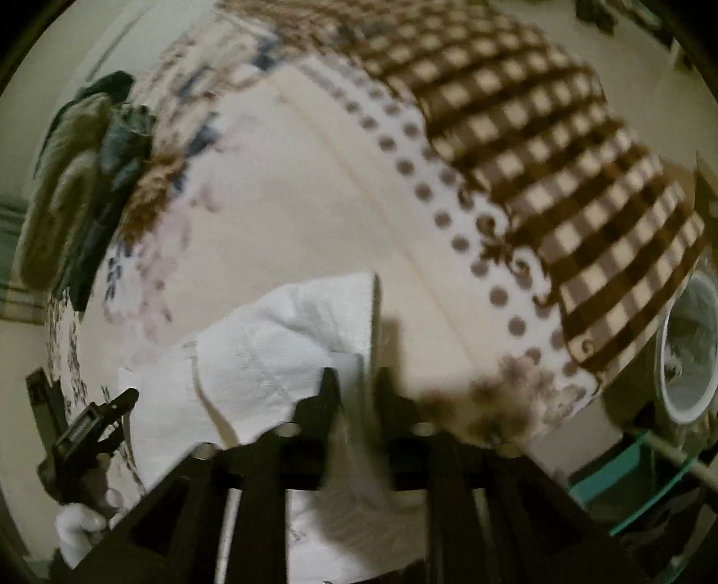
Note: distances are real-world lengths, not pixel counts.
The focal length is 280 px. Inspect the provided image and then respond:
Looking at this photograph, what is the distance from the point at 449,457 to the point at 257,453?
0.051 meters

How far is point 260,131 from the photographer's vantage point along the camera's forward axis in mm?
210

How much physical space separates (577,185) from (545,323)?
100 mm

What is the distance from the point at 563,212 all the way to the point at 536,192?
0.076ft

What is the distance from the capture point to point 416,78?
0.556 ft

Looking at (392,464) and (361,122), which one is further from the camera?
(361,122)

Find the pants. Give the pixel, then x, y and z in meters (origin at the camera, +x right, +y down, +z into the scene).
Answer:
(278, 341), at (-0.040, 0.019, 0.140)

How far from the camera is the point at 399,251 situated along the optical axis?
0.172m

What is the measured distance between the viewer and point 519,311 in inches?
5.91

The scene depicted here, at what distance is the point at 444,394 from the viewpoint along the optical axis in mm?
162

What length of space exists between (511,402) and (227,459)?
6.31 inches

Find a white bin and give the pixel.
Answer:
(691,351)

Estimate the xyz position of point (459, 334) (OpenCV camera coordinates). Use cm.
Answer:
(6.2, 1.8, 16.0)

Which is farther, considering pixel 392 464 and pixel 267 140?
pixel 267 140

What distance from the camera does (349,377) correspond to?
0.359 ft

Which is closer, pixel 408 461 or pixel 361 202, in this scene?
pixel 408 461

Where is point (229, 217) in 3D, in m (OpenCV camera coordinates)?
(-0.106, -0.074, 0.209)

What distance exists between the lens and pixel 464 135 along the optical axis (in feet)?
0.524

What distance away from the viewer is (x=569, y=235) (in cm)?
13.6
